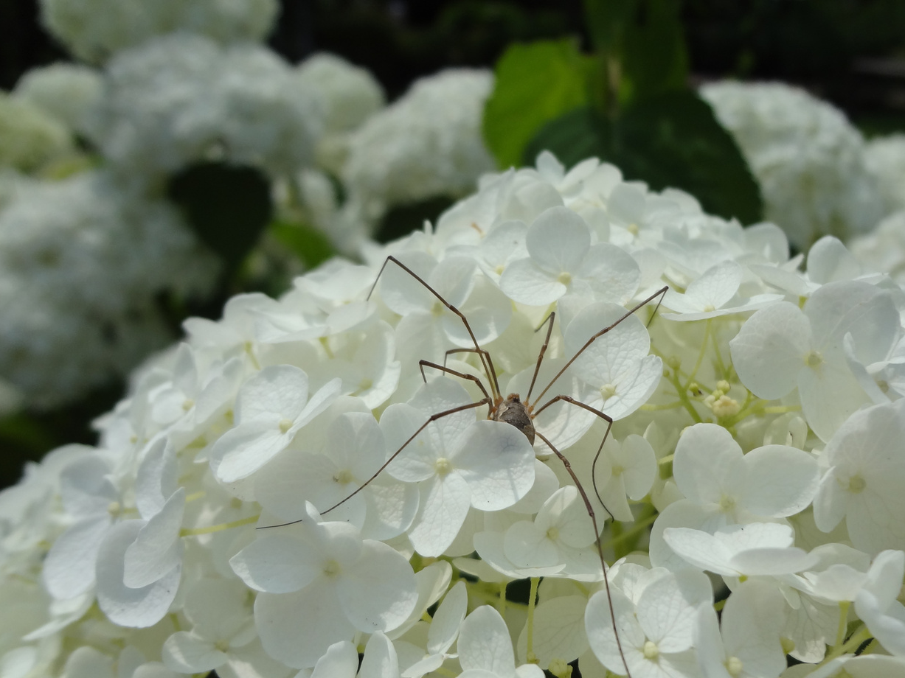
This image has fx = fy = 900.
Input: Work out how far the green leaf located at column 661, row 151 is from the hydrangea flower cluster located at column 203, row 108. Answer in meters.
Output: roughly 0.274m
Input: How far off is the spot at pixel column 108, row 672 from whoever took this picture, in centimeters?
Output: Its depth is about 23.2cm.
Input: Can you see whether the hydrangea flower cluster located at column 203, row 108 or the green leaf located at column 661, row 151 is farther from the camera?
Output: It's the hydrangea flower cluster.
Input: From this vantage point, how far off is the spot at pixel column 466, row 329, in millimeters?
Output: Roughly 232mm.
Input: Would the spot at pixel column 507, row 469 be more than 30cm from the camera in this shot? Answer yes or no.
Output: no
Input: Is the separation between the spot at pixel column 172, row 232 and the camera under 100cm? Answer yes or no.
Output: yes
